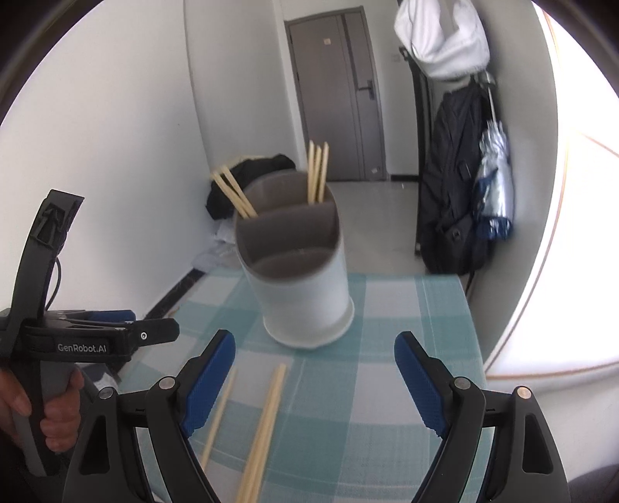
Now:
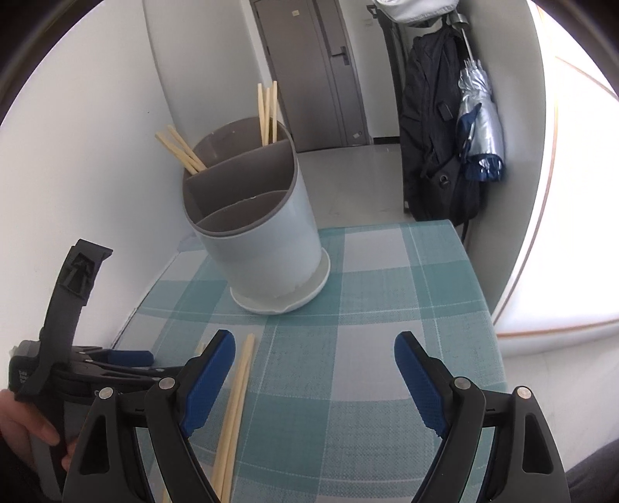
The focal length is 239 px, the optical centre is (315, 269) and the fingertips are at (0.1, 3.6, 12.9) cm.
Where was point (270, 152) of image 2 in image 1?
[317, 212]
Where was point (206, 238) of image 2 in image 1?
[255, 280]
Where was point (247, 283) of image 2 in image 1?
[285, 322]
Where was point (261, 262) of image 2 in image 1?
[302, 307]
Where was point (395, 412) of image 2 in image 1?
[401, 434]
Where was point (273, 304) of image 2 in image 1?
[304, 340]
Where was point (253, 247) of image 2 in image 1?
[298, 294]
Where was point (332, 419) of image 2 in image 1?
[350, 437]
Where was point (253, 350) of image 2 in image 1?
[284, 378]
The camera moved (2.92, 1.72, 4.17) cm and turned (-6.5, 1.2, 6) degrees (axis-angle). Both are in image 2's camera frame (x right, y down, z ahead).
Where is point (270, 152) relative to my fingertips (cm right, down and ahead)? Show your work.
Match in image 1: (317, 212)
Lens distortion: too large to triangulate
Estimated depth ≈ 19.2 cm
Right of the camera ≈ -4.0 cm
Down from the camera ≈ -10.4 cm
From the fingertips = (right, down, depth) − fingertips = (-4.0, -10.4, 19.2) − (0.1, 3.6, 12.9) = (-4.1, -14.0, 6.3) cm
Between the fingers? no
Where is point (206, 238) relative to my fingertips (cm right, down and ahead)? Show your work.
Match in image 1: (255, 280)
Lens distortion: too large to triangulate
Estimated depth ≈ 17.2 cm
Right of the camera ≈ -8.5 cm
Down from the camera ≈ -2.4 cm
From the fingertips = (right, down, depth) − fingertips = (-8.5, -2.4, 17.2) − (0.1, 3.6, 12.9) = (-8.6, -6.0, 4.3) cm
Between the fingers? no
